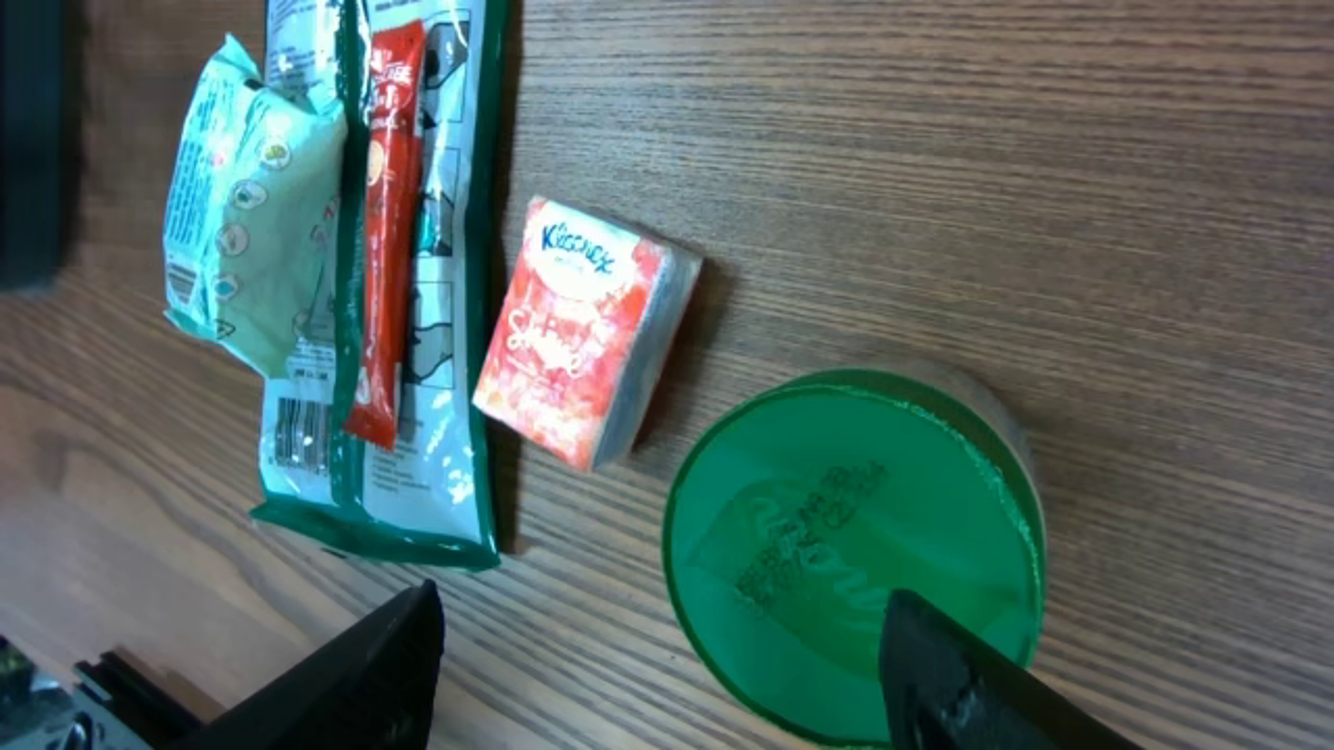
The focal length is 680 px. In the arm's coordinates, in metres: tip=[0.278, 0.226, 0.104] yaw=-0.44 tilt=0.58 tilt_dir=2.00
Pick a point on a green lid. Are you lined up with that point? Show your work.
Green lid: at (855, 496)
Going straight down, the gripper lands at: (742, 552)
Error right in the picture ≈ 0.020 m
Error up in the picture ≈ 0.013 m
Picture right, in the arm's axes = (cos(yaw), sin(yaw)) = (cos(-0.44), sin(-0.44)) = (0.905, -0.426)
Picture up, in the arm's axes = (-sin(yaw), cos(yaw)) = (0.426, 0.905)
Move = error right × picture right + error up × picture up = 0.020 × (0.905, -0.426) + 0.013 × (0.426, 0.905) = (0.024, 0.003) m
New position = tip + move = (0.278, 0.226) + (0.024, 0.003) = (0.302, 0.229) m
Distance to move = √(0.024² + 0.003²) = 0.024 m
Lined up (within 0.02 m)? 0.024 ≥ 0.02, so no
